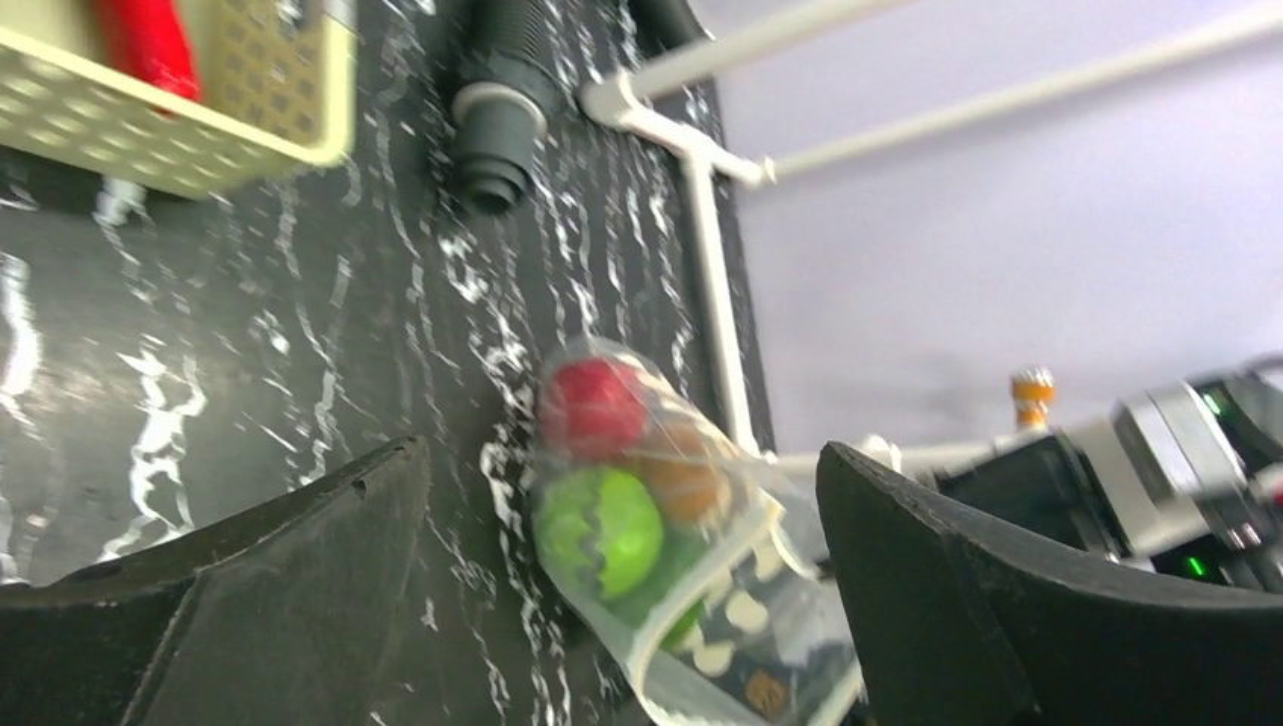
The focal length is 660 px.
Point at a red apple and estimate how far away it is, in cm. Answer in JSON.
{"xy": [595, 415], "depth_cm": 41.3}
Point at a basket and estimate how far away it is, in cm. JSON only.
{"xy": [86, 117], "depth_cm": 20.8}
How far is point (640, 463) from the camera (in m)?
0.383
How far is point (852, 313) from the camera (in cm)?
86.0
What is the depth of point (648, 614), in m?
0.333
